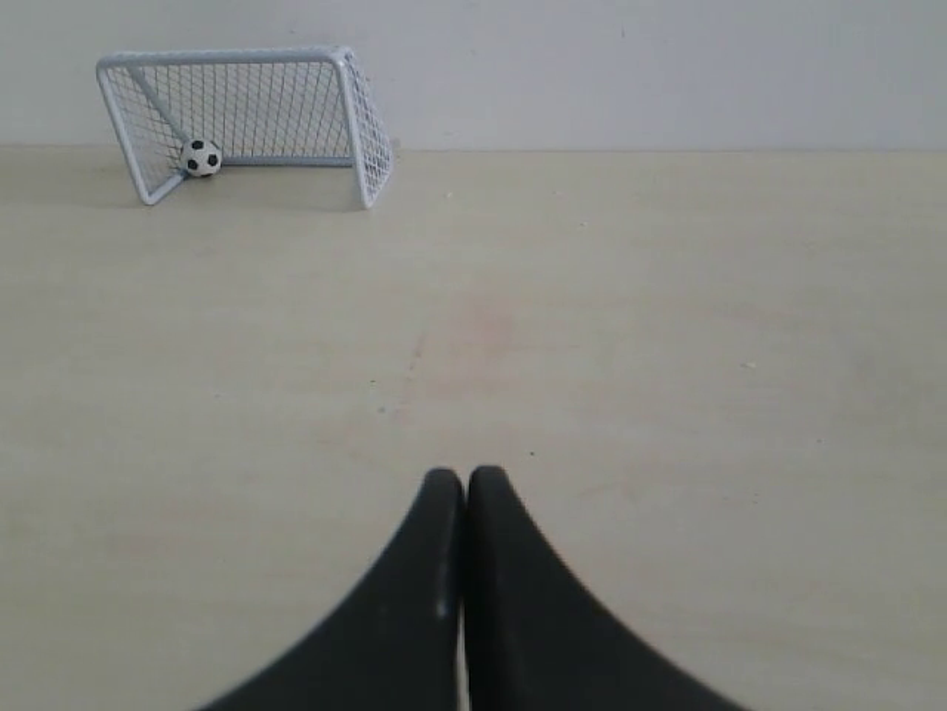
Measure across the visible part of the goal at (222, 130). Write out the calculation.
Actual span ≈ 21.3 cm
Edge pixels: (117, 135), (381, 125)
Apparent span = √((381 - 117)² + (135 - 125)²) = 264 px
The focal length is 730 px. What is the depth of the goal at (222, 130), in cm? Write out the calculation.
Distance from the camera = focal length · actual span / apparent span = 730 · 21.3 / 264 = 58.9 cm
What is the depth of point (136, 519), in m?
0.350
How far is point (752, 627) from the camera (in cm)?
28.4
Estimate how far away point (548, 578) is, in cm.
8.3
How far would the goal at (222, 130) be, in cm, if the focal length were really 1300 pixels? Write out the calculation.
Distance from the camera = focal length · actual span / apparent span = 1300 · 21.3 / 264 = 104.9 cm
